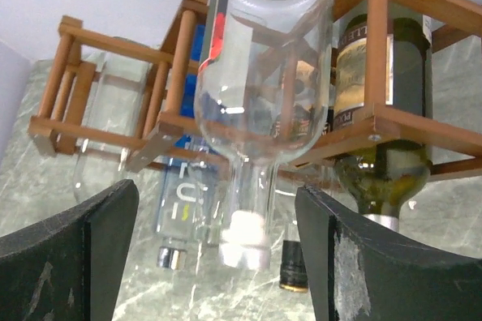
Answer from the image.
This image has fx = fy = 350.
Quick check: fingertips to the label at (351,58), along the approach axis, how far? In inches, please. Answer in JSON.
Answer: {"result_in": 6.1}
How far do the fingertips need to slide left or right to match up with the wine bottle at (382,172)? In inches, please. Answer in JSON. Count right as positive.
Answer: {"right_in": 4.6}
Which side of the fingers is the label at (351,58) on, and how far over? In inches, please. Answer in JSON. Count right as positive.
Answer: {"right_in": 4.1}
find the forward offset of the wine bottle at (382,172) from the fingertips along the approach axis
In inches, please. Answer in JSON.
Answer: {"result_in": 2.8}
